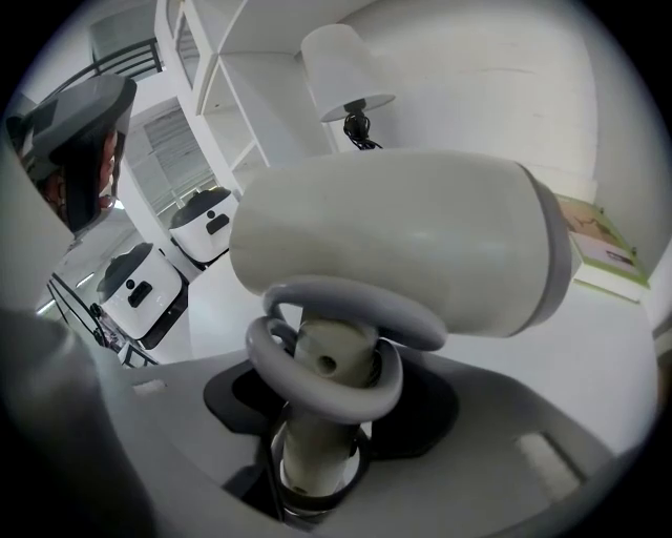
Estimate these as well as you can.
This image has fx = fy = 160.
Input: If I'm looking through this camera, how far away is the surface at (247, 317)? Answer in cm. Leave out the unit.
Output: 23.1
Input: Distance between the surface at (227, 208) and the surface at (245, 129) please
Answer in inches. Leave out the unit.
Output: 26.4
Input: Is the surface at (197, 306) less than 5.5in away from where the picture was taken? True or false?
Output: false
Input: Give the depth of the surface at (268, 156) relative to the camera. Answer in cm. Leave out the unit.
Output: 30.7
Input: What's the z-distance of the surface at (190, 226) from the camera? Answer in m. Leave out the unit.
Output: 0.779
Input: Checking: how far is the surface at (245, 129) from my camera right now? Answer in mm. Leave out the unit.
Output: 440
